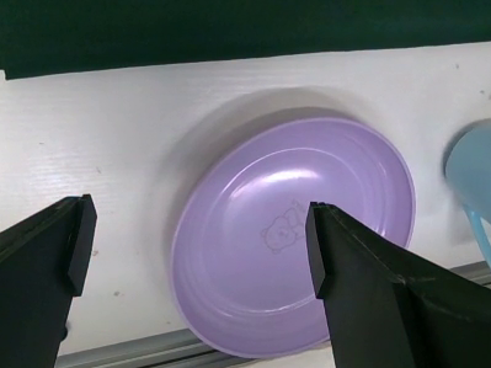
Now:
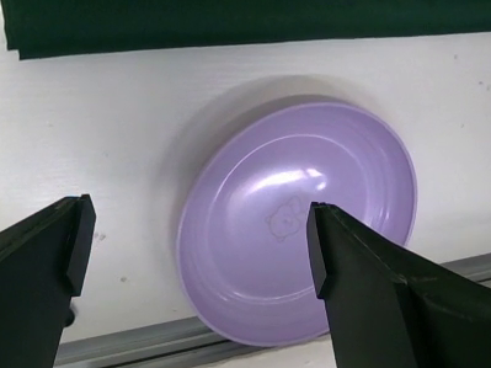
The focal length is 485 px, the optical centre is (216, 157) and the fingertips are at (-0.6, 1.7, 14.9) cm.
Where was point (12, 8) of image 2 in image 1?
out of view
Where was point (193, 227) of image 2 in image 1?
[187, 241]
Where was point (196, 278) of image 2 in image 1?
[189, 291]
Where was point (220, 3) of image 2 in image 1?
[215, 17]
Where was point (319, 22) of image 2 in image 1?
[317, 35]
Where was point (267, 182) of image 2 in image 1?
[263, 196]
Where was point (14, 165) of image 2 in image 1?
[3, 183]
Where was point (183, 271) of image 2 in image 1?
[177, 284]
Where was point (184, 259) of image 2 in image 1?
[177, 273]
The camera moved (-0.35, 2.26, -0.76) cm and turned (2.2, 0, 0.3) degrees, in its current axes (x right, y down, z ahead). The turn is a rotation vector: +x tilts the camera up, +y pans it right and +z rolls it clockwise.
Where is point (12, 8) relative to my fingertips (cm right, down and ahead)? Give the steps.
Match in image 1: out of view, so can't triangulate
Estimated depth ≈ 26.0 cm
Right of the camera = (x - centre x) * depth / focal length = (12 - 216) * 26.0 / 485 = -10.9 cm
Down from the camera = (y - centre y) * depth / focal length = (8 - 157) * 26.0 / 485 = -8.0 cm
Offset = (right, down, depth) - fingertips = (-10.9, -8.0, 26.0) - (-0.6, 1.7, 14.9) = (-10.3, -9.7, 11.1) cm
Between the fingers? no
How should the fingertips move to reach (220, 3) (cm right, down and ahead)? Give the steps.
Match in image 1: (215, 17)
Lens distortion: small
Corrected for the turn = (215, 17) rotated by (-2.2, 0, -0.3) degrees = (214, 37)
Parallax in y = 37 - 3 = 34 px
Pixels from centre = 37 - 157 = -120 px
Depth = (focal length * move down - pixels from centre * move ahead) / parallax = (485 * 2.26 - (-120) * (-0.76)) / 34 = (1096.1 - 91.2) / 34 = 1004.9 / 34 = 29.6 cm
Right of the camera = (x - centre x) * depth / focal length = (220 - 216) * 29.6 / 485 = 0.2 cm
Down from the camera = (y - centre y) * depth / focal length = (3 - 157) * 29.6 / 485 = -9.4 cm
Offset = (right, down, depth) - fingertips = (0.2, -9.4, 29.6) - (-0.6, 1.7, 14.9) = (0.8, -11.1, 14.7) cm
Between the fingers? no
